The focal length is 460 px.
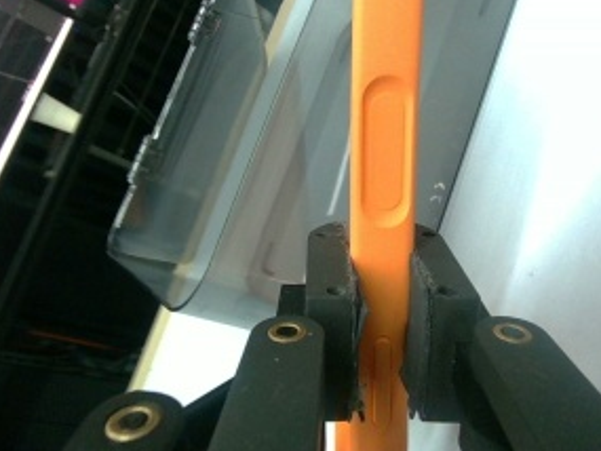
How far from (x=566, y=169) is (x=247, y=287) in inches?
5.00

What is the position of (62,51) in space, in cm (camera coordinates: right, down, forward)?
(-73.0, -53.5, 144.9)

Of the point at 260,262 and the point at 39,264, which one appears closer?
the point at 260,262

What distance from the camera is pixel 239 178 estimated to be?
0.509 ft

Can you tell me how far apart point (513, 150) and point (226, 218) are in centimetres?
12.5

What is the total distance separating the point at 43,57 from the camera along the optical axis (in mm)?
1386

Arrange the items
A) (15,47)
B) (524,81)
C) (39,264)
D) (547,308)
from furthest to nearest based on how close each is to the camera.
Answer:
1. (15,47)
2. (39,264)
3. (524,81)
4. (547,308)

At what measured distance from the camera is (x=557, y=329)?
14.9cm

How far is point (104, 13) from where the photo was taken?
5.106 ft

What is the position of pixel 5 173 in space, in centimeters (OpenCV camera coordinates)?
(-80.6, -14.1, 129.6)

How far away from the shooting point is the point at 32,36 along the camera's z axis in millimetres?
1378

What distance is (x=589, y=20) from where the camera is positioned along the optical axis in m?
0.182

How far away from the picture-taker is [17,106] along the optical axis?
133.8 centimetres

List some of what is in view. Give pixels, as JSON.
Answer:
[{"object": "box", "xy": [233, 178]}]

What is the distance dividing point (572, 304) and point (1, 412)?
1.129 metres

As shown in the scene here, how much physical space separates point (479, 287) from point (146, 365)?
1.143ft

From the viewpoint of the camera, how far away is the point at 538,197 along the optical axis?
17.2cm

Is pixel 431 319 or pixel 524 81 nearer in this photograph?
pixel 431 319
